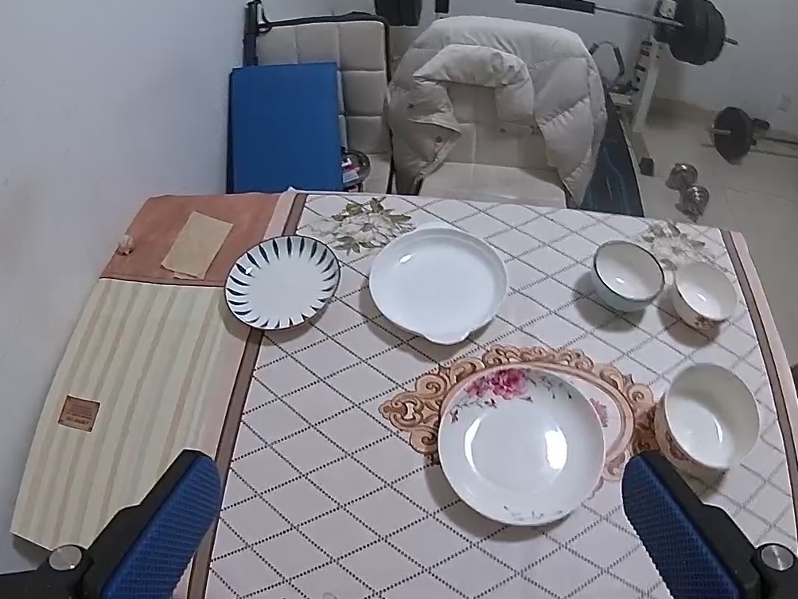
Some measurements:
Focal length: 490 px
Q1. What's the blue-striped plate at column 282, row 285's width?
A1. 18 cm

Q2. How much distance separates the camera from the small floral bowl at column 704, row 296?
A2. 67 cm

Q3. Estimate the distance between the camera and the plain white plate at column 439, row 281.
A3. 71 cm

Q4. Is the plain white plate at column 439, row 281's width under 10 cm? Yes or no?
A4. No

Q5. Looking at this photo, is the table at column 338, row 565 or the white jacket farther from where the picture was taken?
A5. The white jacket

Q6. The large white bowl at column 707, row 416 to the dark-rimmed bowl at column 629, row 274, how far?
A6. 25 cm

